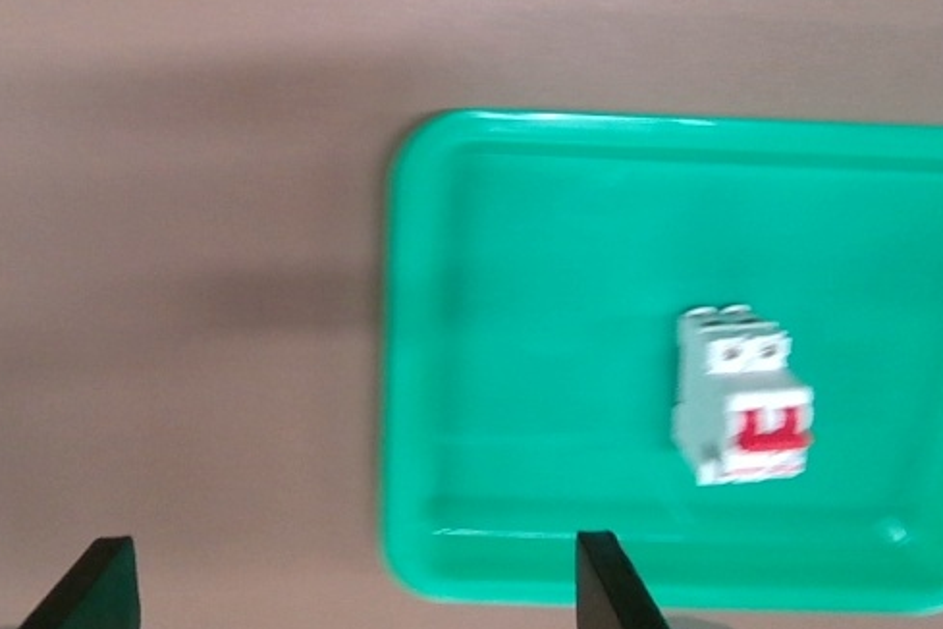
Seen from the wrist camera, the green tray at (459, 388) is offset from the fingertips by 4.2 cm to the right.
Seen from the wrist camera, the circuit breaker is offset from the fingertips by 16.1 cm to the right.
The along-axis distance from the fingertips to the circuit breaker works out to 16.3 cm.
The along-axis distance from the fingertips to the green tray works out to 23.2 cm.
